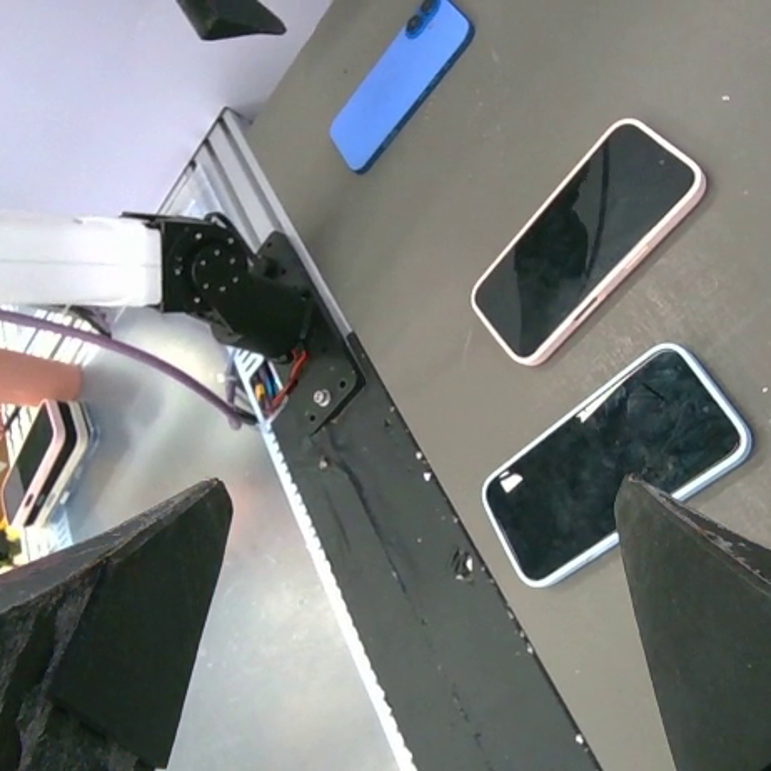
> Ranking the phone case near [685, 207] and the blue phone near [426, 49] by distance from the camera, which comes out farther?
blue phone
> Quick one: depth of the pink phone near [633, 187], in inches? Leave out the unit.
15.0
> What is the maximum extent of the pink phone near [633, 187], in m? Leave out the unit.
0.152
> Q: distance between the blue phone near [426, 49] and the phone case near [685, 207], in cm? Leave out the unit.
27.6
